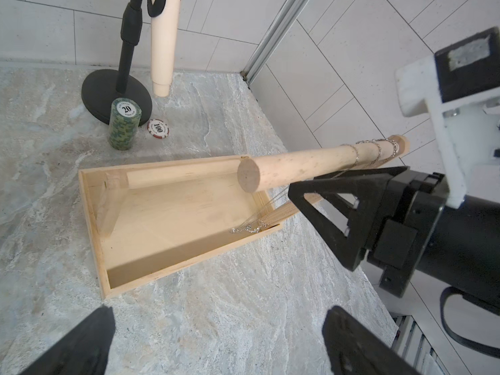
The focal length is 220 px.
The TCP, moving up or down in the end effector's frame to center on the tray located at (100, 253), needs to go 94 mm down.
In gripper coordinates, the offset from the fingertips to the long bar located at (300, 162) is 59 mm to the right, 29 mm up and 91 mm forward.
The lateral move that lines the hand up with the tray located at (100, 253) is 135 mm to the left.
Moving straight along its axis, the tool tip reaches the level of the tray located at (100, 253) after 137 mm.
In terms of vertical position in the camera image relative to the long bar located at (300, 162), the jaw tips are further down.
